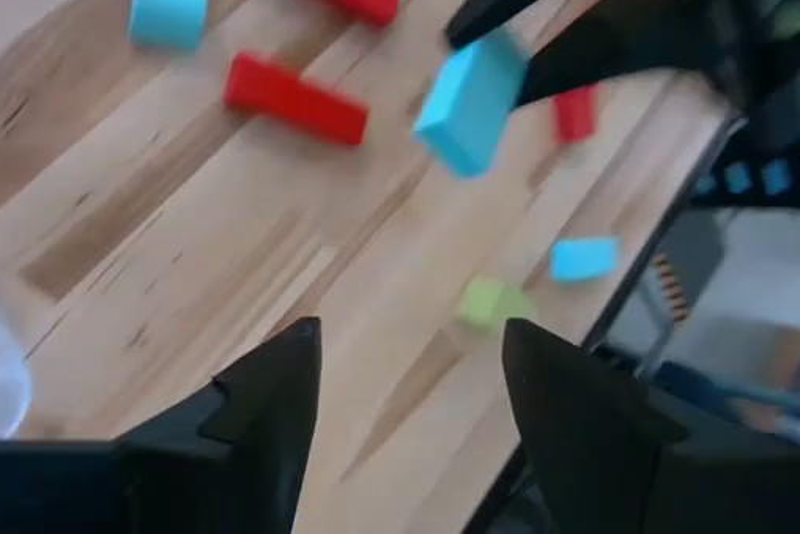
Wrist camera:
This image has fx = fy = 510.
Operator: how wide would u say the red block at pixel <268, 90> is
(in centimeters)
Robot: 2.3 centimeters
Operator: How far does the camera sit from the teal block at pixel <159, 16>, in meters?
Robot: 0.225 meters
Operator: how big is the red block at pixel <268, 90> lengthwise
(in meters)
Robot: 0.075 meters
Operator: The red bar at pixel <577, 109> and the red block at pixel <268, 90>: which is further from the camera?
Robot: the red bar
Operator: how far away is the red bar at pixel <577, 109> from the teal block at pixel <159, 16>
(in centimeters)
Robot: 29.1 centimeters
